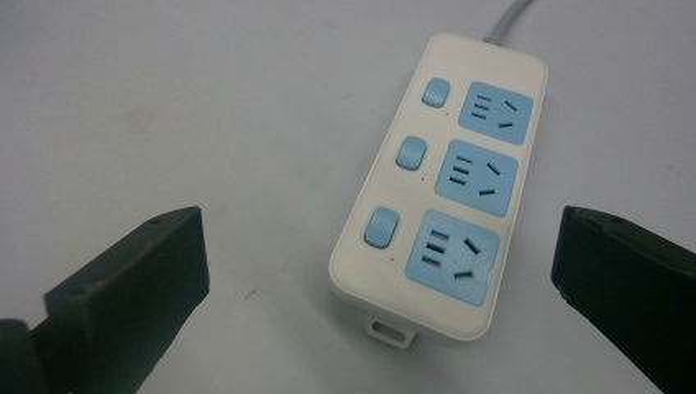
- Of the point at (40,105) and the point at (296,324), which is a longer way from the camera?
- the point at (40,105)
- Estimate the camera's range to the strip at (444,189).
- around 16.6 cm
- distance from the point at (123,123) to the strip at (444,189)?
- around 19.5 cm
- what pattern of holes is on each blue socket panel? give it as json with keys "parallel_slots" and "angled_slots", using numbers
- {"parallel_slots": 3, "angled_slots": 2}
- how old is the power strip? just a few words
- can't tell from the photo
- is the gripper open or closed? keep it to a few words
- it's open
